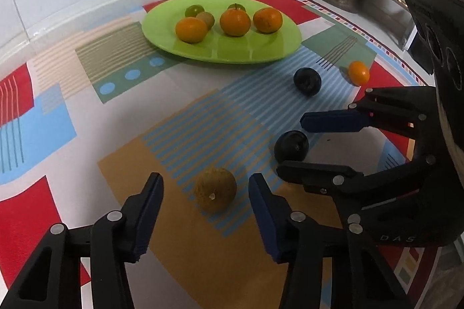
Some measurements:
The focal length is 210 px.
For the brownish fruit seen at (x=215, y=190), the width is 26 mm.
Between the green plate seen at (x=275, y=49) and the brownish fruit seen at (x=215, y=190), the distance is 177 mm.
